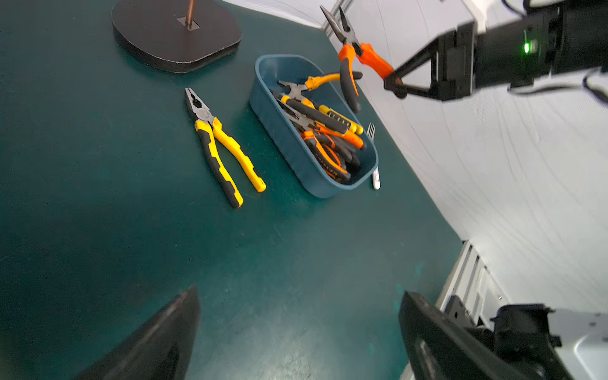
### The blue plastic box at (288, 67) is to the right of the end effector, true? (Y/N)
N.

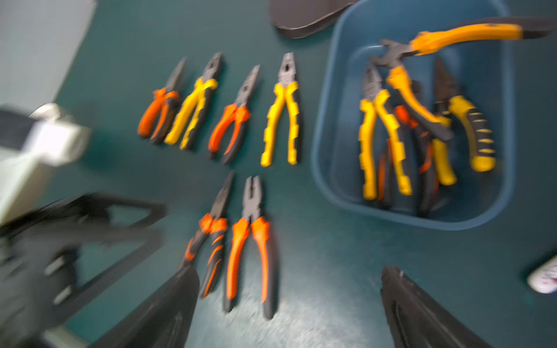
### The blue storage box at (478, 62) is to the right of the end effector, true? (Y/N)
Y.

